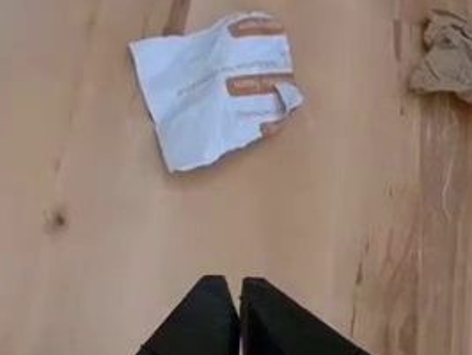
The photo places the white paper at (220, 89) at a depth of 27.0 centimeters.
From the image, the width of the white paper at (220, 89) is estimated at 7.6 centimeters.
